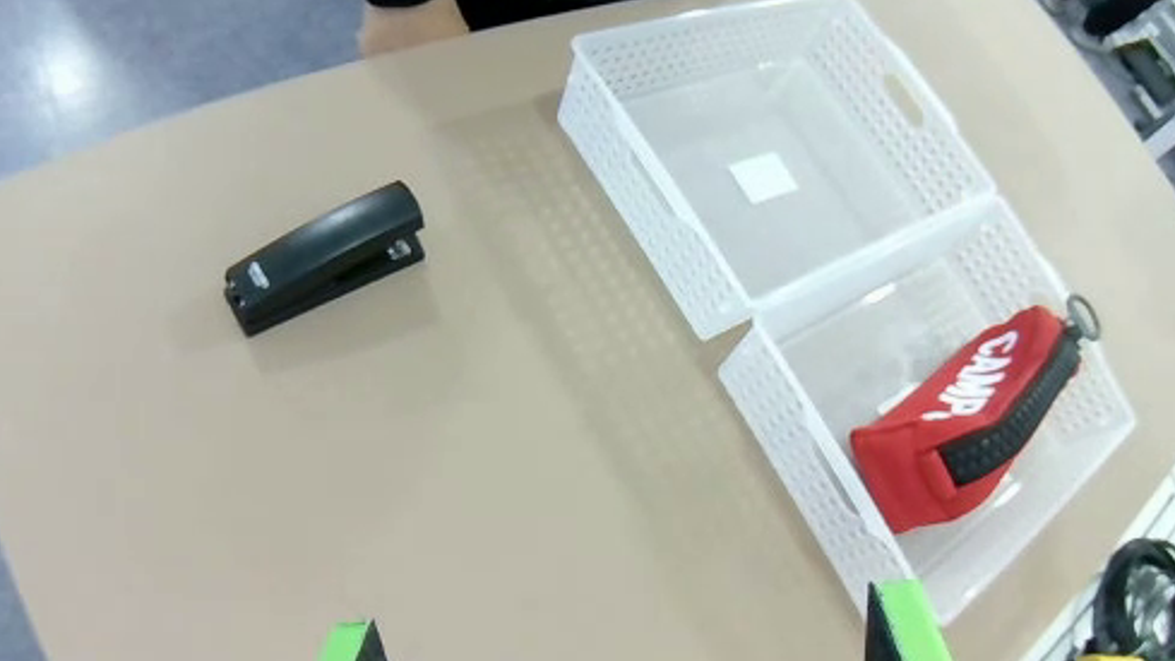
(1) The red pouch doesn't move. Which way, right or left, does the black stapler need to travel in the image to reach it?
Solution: right
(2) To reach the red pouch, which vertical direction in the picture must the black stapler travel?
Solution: down
